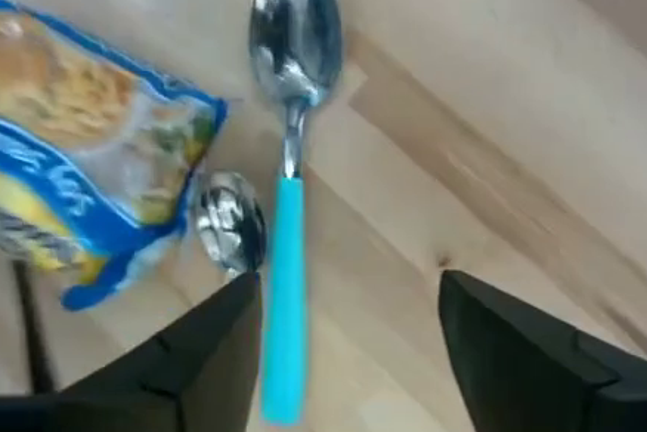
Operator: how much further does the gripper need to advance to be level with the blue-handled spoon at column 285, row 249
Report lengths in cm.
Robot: 8.9
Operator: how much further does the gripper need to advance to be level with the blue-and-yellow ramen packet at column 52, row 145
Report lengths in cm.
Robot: 7.8
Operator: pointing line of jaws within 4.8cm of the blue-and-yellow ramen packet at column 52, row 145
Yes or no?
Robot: no
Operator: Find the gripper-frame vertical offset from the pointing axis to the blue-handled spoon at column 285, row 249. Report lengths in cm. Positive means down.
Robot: 2.8
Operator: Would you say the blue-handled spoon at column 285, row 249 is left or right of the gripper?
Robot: left
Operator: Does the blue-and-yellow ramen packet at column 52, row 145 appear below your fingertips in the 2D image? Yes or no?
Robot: no
